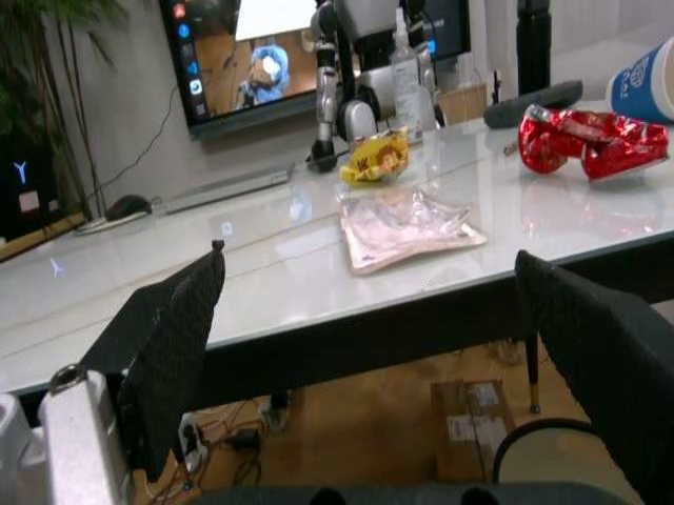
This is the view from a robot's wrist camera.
How far off is point column 534, row 276 from whoever took this picture?
11.0cm

I want to know how far point column 363, row 28 is from point column 47, row 104.
227.5cm

i need the depth for point column 665, row 61
39.9cm

Which one is closer up, point column 453, row 102 or point column 632, row 312?
point column 632, row 312

Roughly how far is point column 453, row 102 from point column 534, row 276 in the actual scene?
228.8cm

which is deeper point column 47, row 104 or point column 363, row 28
point column 47, row 104

What's the camera's distance to point column 99, row 97?
238.0cm

I want to know how far point column 665, row 61 is from point column 632, row 312.
48.8cm

